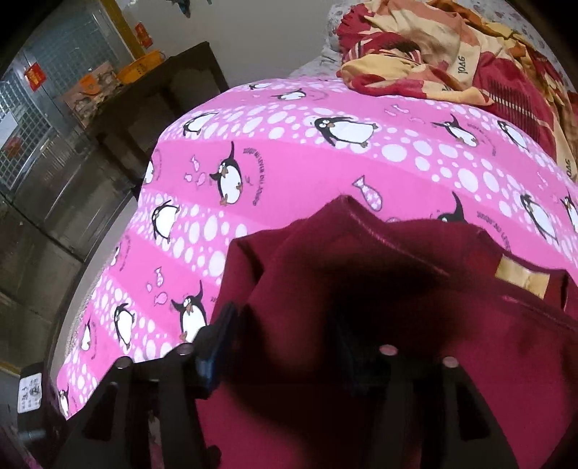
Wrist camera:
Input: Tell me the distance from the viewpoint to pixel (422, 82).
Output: 19.6 cm.
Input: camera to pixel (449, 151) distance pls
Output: 13.3 cm.
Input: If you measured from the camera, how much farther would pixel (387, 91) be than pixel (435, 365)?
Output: 13.6 cm.
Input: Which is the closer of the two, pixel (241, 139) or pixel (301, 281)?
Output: Pixel (301, 281).
